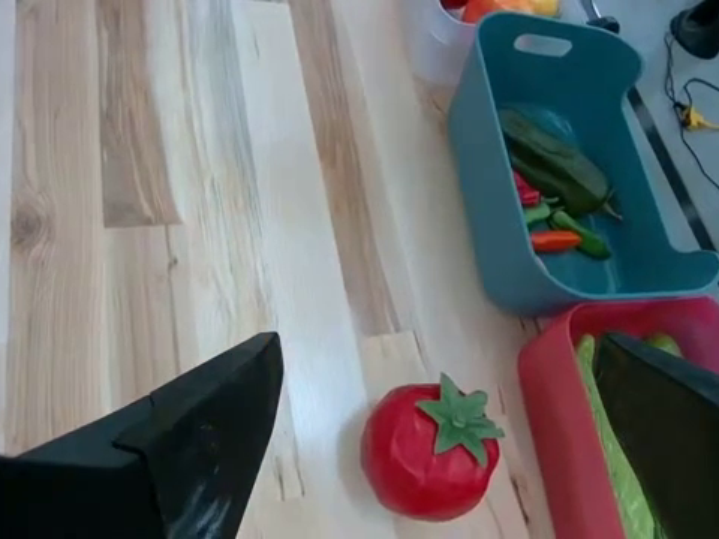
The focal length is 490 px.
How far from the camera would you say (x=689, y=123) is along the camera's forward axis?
1715 millimetres

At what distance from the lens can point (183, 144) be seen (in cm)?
31.4

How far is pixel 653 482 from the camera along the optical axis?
8.3 centimetres

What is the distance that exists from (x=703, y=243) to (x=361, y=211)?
1.662 metres

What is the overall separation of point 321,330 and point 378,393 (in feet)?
0.163

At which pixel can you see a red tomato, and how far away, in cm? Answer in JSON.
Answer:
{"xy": [430, 446], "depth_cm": 21.8}

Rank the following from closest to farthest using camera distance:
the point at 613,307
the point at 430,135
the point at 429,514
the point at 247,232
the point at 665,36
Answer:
the point at 429,514 < the point at 613,307 < the point at 247,232 < the point at 430,135 < the point at 665,36

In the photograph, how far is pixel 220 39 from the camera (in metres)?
0.352

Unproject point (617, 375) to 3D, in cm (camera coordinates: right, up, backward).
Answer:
(5.1, -2.1, -9.3)

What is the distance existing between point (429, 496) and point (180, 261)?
184 millimetres

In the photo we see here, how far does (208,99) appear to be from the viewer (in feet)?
1.086

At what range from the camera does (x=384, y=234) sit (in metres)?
0.326

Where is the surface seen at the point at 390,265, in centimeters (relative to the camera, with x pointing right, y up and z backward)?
(2.1, 0.2, -31.8)

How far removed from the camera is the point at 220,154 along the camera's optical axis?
31.8 centimetres

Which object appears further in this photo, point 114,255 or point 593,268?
point 593,268

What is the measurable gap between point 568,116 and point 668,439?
375 millimetres

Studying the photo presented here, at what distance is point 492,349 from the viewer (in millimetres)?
314

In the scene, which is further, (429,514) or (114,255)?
(114,255)
